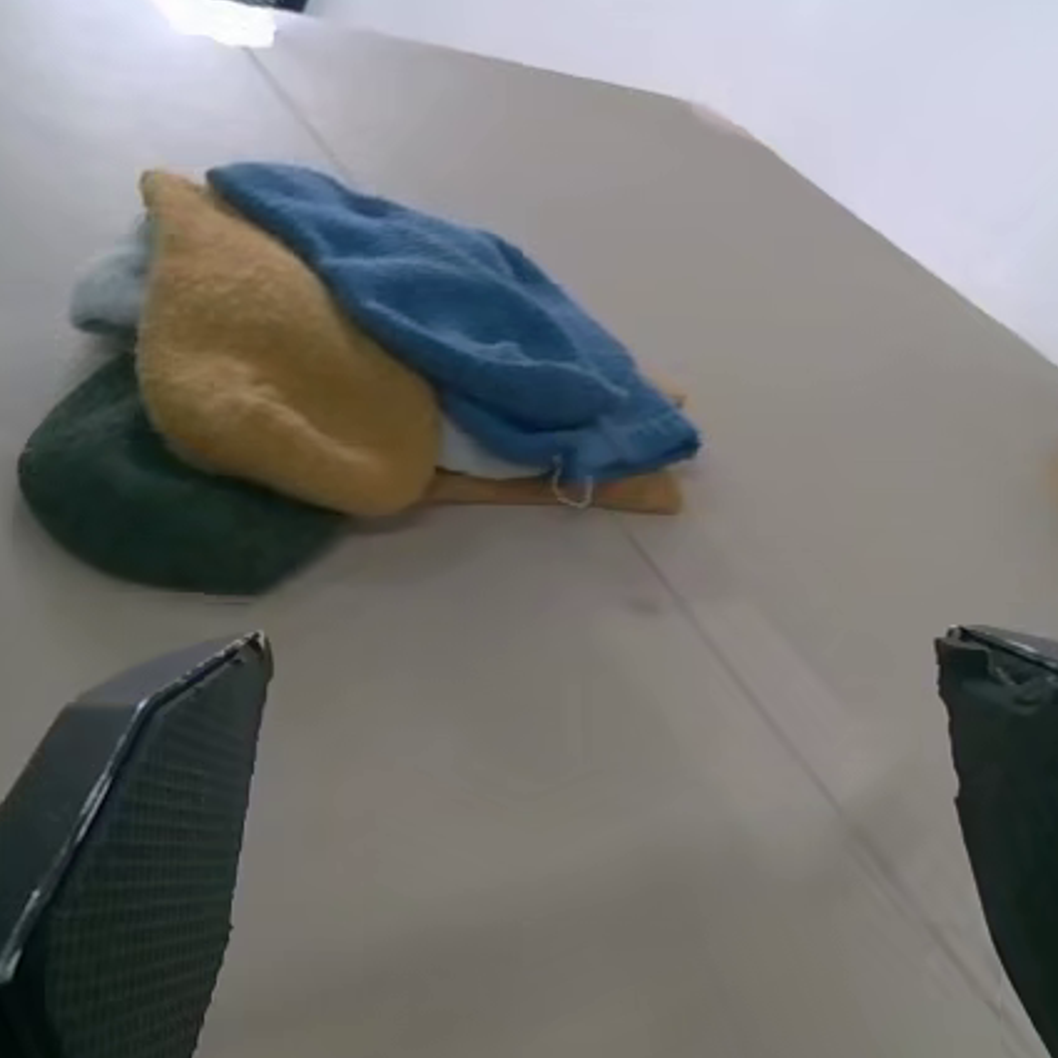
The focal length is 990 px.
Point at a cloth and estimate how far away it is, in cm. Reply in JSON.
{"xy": [531, 374], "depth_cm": 27.5}
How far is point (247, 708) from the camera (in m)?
0.097
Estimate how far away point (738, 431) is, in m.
0.382
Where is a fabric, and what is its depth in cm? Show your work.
Pixel: (265, 387)
Opposite edges: (150, 271), (397, 509)
Apparent size = sqrt((397 - 150)**2 + (509 - 271)**2) = 343 px
Actual size ~ 8.9 cm
Distance = focal length * actual size / apparent size = 990 * 8.9 / 343 = 25.7 cm
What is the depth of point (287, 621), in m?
0.229
